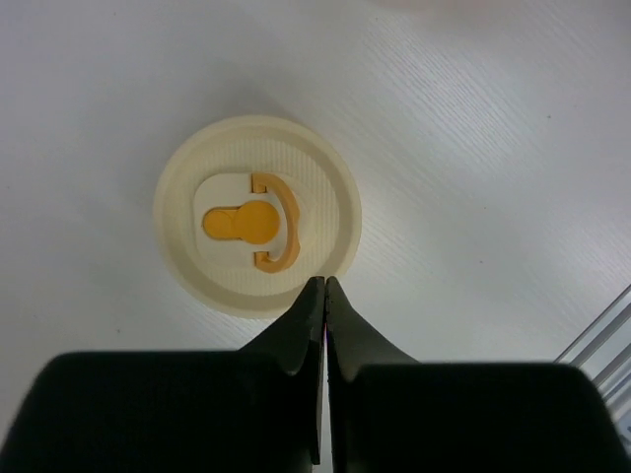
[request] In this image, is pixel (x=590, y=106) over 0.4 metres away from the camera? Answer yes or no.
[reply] No.
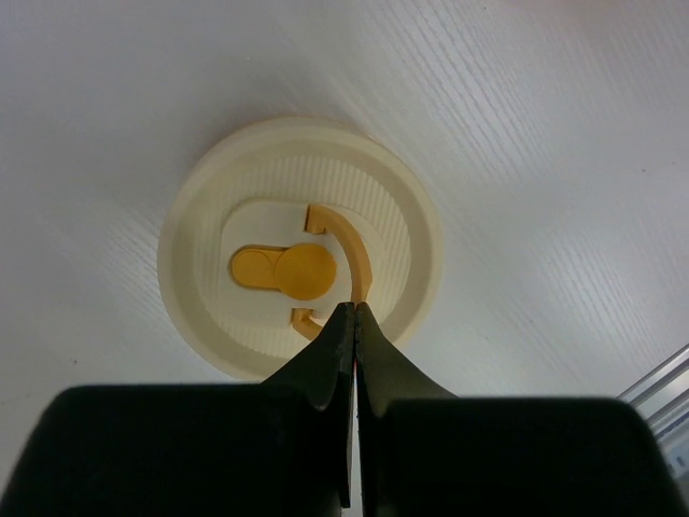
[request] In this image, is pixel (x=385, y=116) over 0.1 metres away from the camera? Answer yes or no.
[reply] Yes.
